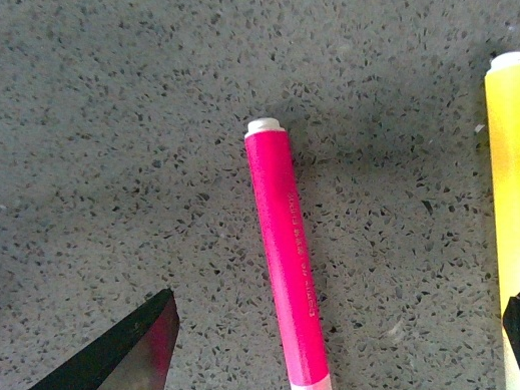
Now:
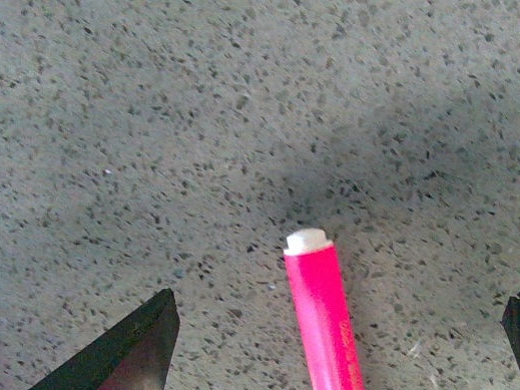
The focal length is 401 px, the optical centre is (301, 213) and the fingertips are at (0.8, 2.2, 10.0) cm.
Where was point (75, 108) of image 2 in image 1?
[73, 22]
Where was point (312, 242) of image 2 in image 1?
[268, 127]
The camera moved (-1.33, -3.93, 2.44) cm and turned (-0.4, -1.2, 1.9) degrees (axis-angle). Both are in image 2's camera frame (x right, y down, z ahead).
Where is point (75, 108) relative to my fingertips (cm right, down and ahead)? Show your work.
Match in image 1: (73, 22)
Lens distortion: small
Corrected for the turn = (73, 22) rotated by (0.4, 1.2, -1.9) degrees = (77, 28)
Disparity in y = 28 − 108 = -80 px
Pixels from centre = 28 − 213 = -185 px
Depth = (focal length × move down − pixels from centre × move ahead) / disparity = (401 × (-3.93) − (-185) × 2.44) / (-80) = (-1575.93 − (-451.4)) / (-80) = -1124.53 / (-80) = 14.1 cm
Right of the camera = (x − centre x) × depth / focal length = (75 − 301) × 14.1 / 401 = -7.9 cm
Down from the camera = (y − centre y) × depth / focal length = (108 − 213) × 14.1 / 401 = -3.7 cm
Offset = (right, down, depth) − fingertips = (-7.9, -3.7, 14.1) − (0.8, 2.2, 10.0) = (-8.7, -5.9, 4.1) cm
Would closing now pinch that exact spot? no
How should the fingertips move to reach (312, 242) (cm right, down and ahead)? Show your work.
Match in image 1: (268, 127)
Lens distortion: small
Corrected for the turn = (268, 127) rotated by (0.4, 1.2, -1.9) degrees = (274, 125)
Disparity in y = 125 − 242 = -117 px
Pixels from centre = 125 − 213 = -88 px
Depth = (focal length × move down − pixels from centre × move ahead) / disparity = (401 × (-3.93) − (-88) × 2.44) / (-117) = (-1575.93 − (-214.72)) / (-117) = -1361.21 / (-117) = 11.6 cm
Right of the camera = (x − centre x) × depth / focal length = (312 − 301) × 11.6 / 401 = 0.3 cm
Down from the camera = (y − centre y) × depth / focal length = (242 − 213) × 11.6 / 401 = 0.8 cm
Offset = (right, down, depth) − fingertips = (0.3, 0.8, 11.6) − (0.8, 2.2, 10.0) = (-0.5, -1.4, 1.6) cm
Would closing now pinch that exact spot? no
